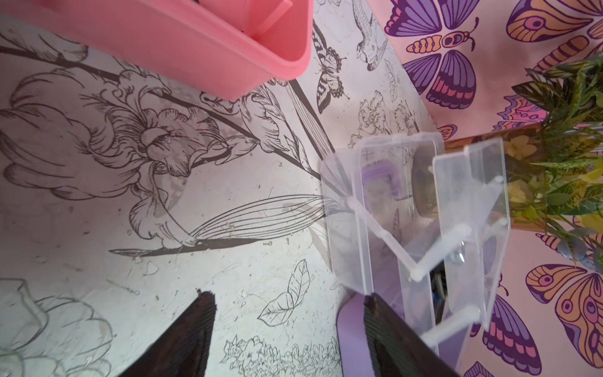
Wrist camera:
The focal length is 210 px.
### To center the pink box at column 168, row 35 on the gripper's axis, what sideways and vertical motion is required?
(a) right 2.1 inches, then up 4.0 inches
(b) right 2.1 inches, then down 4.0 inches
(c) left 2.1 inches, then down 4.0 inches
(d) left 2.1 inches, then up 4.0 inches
d

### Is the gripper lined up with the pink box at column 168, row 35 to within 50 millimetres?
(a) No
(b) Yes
a

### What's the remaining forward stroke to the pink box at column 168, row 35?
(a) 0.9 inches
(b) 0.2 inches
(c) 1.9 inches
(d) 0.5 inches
c

